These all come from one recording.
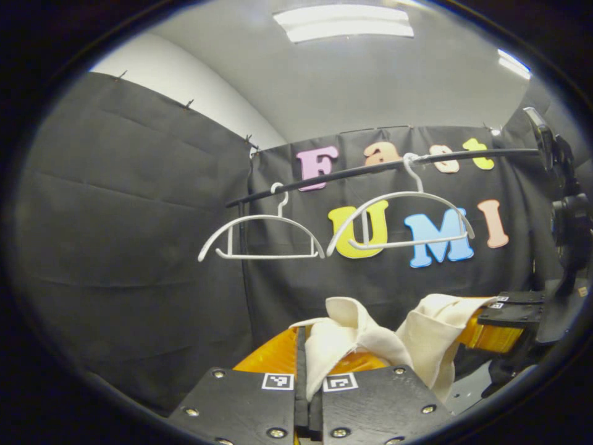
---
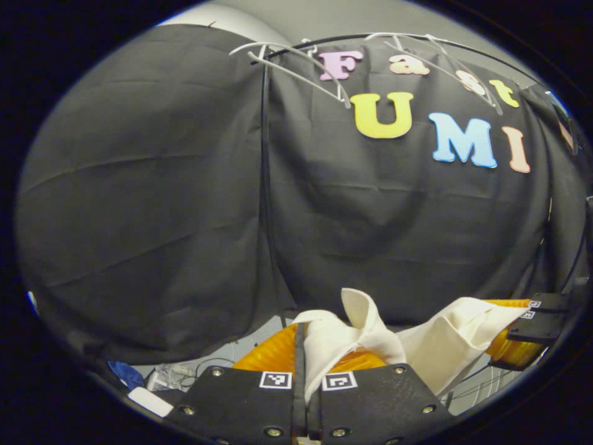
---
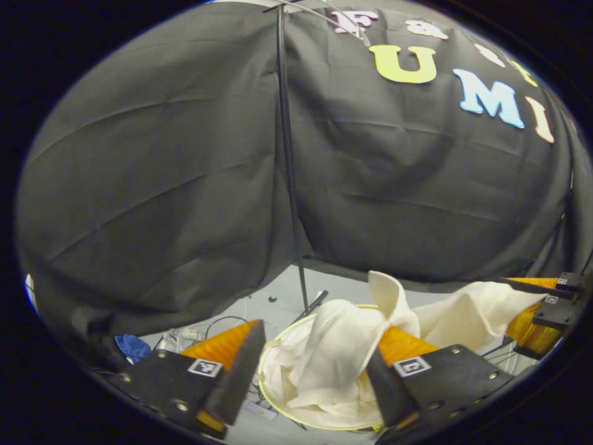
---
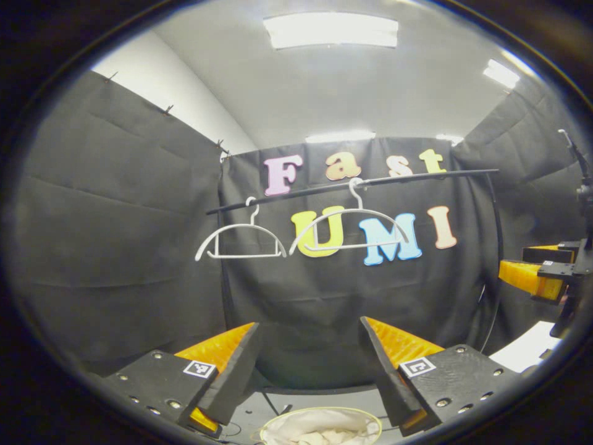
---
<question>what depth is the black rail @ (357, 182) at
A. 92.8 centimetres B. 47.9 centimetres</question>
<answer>B.</answer>
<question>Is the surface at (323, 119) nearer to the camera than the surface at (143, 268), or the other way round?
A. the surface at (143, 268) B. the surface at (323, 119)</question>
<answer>A.</answer>
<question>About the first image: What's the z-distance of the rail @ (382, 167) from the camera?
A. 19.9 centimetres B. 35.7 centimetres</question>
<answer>B.</answer>
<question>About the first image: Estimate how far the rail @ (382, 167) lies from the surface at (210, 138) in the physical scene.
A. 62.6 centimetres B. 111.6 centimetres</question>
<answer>B.</answer>
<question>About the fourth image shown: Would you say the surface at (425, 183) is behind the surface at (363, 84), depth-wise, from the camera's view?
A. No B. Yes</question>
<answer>A.</answer>
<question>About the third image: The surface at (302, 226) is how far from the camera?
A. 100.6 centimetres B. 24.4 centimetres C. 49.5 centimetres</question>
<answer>A.</answer>
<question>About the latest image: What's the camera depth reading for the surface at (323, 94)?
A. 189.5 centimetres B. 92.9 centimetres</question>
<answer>A.</answer>
